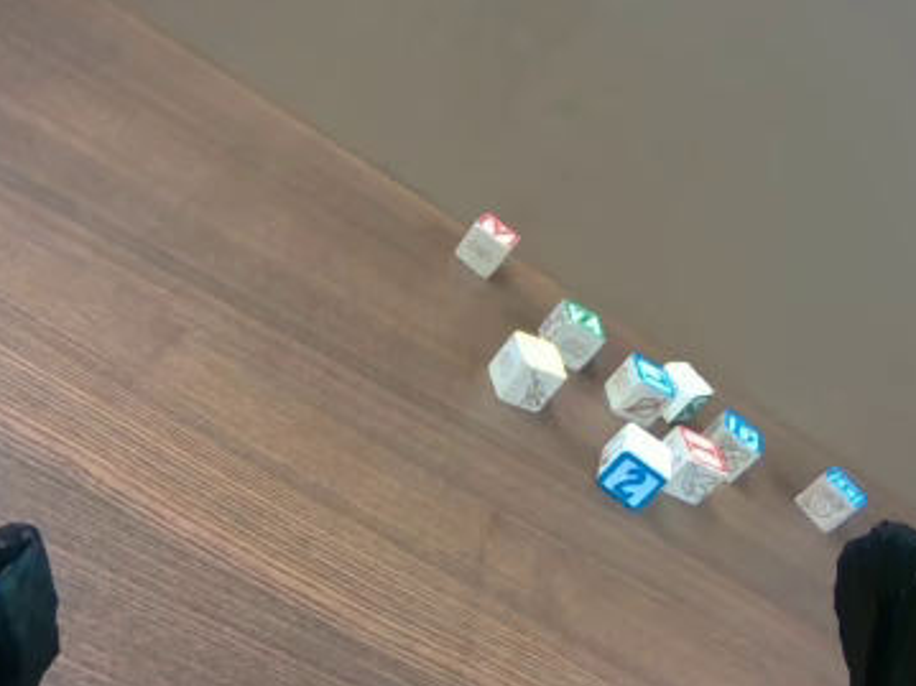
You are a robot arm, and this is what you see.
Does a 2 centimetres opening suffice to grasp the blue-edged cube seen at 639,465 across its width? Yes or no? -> No.
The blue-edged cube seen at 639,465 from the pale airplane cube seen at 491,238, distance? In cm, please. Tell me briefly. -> Somewhere around 19.2 centimetres.
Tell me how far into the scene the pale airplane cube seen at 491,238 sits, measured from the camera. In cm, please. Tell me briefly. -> 57.1 centimetres or so.
